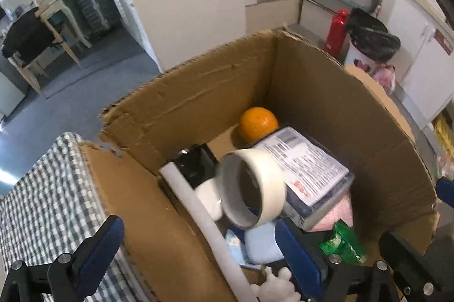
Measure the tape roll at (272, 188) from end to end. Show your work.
Actual size ~ 7.4 cm
Edge pixels: (240, 149), (262, 224)
Apparent size = sqrt((262 - 240)**2 + (224 - 149)**2) = 78 px
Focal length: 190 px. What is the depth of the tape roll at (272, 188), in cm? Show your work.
Distance from the camera = focal length * actual size / apparent size = 190 * 7.4 / 78 = 18.0 cm
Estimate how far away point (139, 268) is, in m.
0.104
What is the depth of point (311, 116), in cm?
22.2
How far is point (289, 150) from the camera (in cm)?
20.2
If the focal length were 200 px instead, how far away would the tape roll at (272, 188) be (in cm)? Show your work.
Distance from the camera = focal length * actual size / apparent size = 200 * 7.4 / 78 = 19.0 cm
